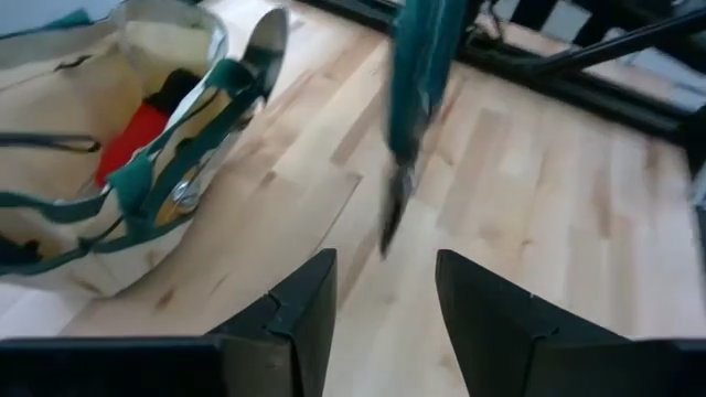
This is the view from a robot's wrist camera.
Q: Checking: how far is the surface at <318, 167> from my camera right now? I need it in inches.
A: 17.1 inches from the camera.
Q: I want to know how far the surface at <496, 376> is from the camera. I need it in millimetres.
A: It's about 71 millimetres away.
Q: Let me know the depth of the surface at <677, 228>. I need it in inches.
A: 19.7 inches or so.
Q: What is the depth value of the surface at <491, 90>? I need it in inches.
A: The depth is 24.6 inches.
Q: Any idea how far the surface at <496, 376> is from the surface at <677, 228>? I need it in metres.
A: It's about 0.606 metres.
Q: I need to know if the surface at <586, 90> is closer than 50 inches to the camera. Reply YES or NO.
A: YES.
